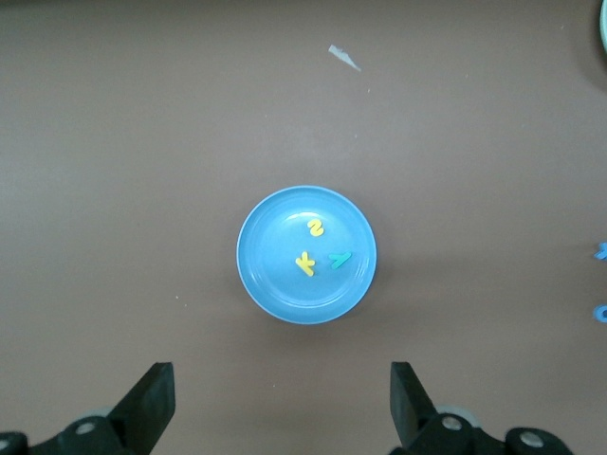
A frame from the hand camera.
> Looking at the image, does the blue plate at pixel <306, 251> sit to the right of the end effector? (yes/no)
Yes.
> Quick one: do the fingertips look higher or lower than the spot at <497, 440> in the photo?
Higher.
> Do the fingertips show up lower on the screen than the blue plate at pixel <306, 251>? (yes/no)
Yes.
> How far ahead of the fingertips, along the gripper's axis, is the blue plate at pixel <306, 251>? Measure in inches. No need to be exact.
15
